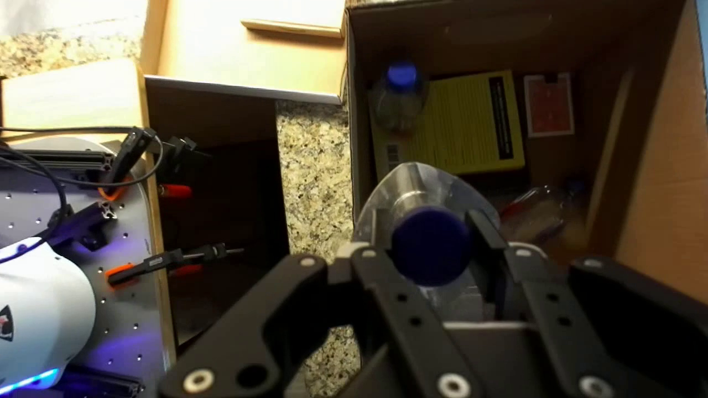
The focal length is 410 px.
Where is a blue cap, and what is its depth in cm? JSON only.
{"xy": [401, 73], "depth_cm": 40.8}
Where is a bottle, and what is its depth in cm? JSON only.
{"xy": [399, 95], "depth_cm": 41.2}
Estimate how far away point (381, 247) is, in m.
0.13
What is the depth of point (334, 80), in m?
0.64
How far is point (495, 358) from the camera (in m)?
0.09
